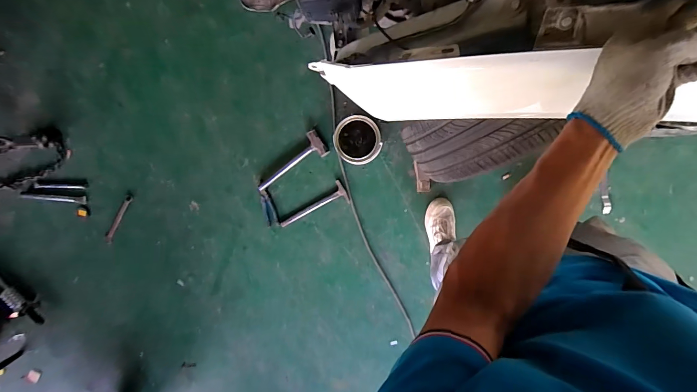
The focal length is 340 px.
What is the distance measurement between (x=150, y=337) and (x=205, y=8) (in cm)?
139.1

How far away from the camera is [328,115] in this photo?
1.317 meters

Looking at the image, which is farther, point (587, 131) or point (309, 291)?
point (309, 291)

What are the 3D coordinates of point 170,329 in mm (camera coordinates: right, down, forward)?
(-763, 571, 1449)

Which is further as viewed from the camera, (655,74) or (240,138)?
(240,138)

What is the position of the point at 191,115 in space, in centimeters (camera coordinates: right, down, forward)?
(-65.3, -33.5, 141.0)

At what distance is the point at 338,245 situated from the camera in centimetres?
137.9

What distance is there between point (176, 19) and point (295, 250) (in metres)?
1.056

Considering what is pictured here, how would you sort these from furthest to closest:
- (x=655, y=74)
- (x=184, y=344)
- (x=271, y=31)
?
(x=184, y=344), (x=271, y=31), (x=655, y=74)

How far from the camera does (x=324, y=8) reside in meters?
0.651

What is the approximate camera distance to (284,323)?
4.695 feet

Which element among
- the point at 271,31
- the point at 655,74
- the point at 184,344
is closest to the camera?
the point at 655,74

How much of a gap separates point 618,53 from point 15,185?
76.01 inches

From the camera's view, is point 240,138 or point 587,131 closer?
point 587,131

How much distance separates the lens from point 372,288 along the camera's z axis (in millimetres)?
1365

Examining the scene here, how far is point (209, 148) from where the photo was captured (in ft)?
4.664

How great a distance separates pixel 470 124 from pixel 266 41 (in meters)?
0.940

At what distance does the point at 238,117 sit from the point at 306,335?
94.7 cm

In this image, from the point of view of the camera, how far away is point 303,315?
56.04 inches

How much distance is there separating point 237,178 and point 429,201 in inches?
30.58

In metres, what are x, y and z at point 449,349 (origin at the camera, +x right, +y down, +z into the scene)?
(0.085, 0.130, 0.286)

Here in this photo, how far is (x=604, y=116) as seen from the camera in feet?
1.071

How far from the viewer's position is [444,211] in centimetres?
127.2
